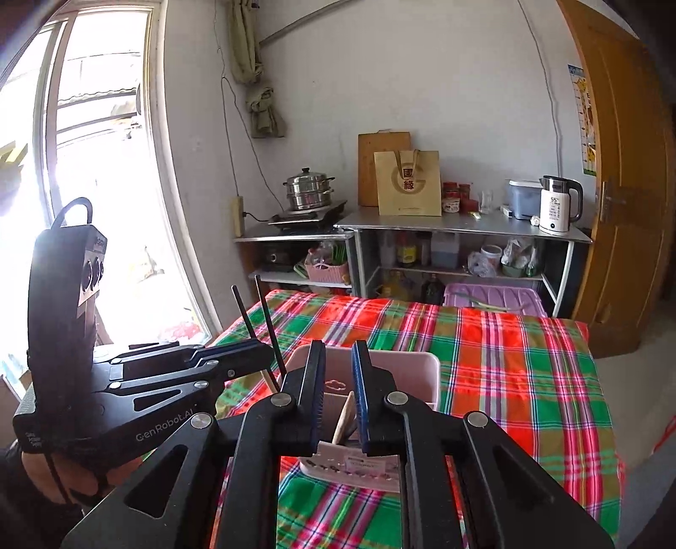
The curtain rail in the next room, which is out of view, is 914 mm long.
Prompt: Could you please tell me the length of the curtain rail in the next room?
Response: The curtain rail in the next room is 914 mm long.

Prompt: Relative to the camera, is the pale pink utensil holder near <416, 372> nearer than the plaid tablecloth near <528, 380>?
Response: yes

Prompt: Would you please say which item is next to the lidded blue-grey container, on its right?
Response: The black-and-white kettle

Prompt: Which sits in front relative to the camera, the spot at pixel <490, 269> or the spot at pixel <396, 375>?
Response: spot at pixel <396, 375>

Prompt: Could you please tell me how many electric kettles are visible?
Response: One kettle

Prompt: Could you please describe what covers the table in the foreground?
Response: The table is covered with a colourful plaid cloth in red, green and white.

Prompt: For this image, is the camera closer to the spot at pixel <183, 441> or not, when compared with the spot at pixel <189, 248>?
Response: yes

